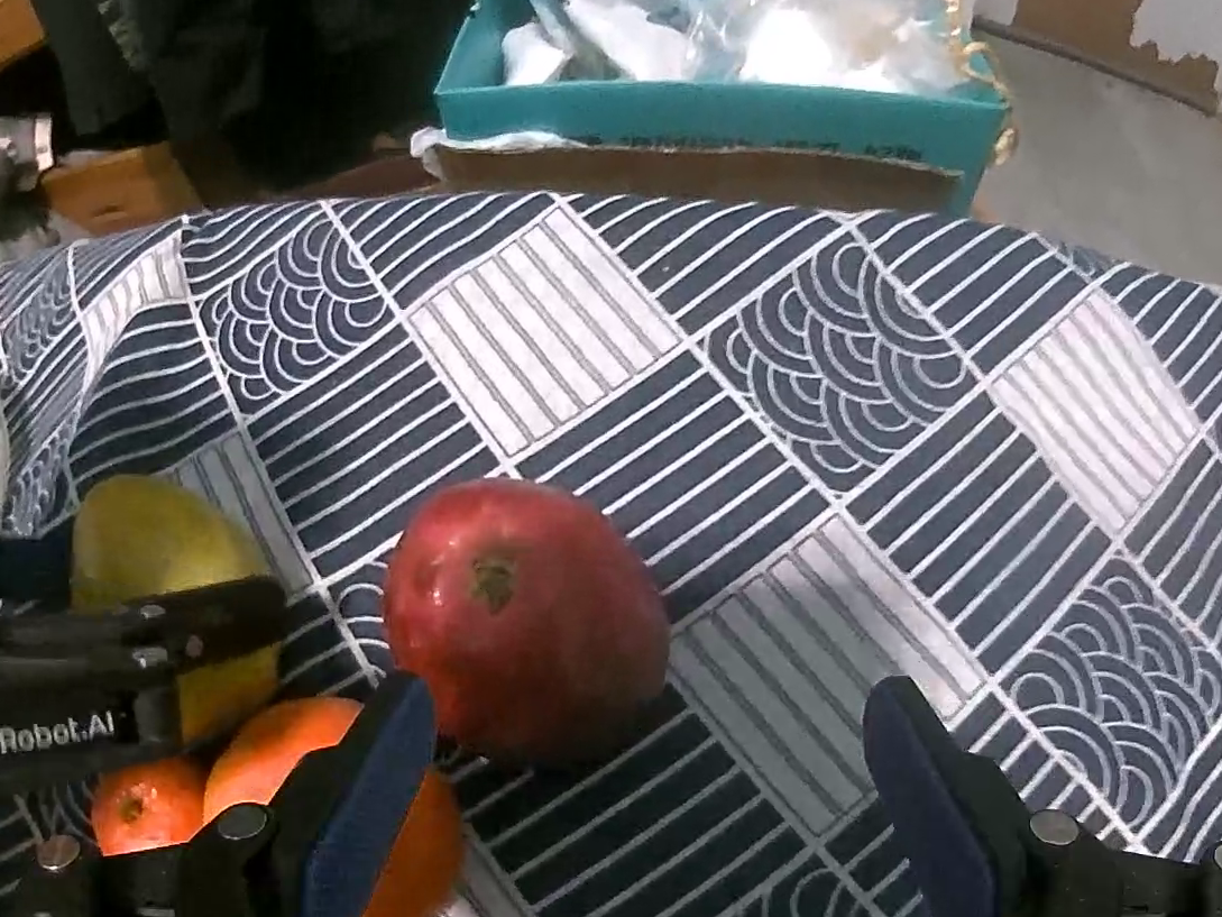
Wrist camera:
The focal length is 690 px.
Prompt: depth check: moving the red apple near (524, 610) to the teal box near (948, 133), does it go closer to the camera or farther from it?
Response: farther

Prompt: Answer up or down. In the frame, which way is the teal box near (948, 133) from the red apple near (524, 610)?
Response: up

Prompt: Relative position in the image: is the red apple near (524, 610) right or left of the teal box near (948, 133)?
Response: left

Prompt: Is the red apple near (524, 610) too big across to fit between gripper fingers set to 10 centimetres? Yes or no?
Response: no

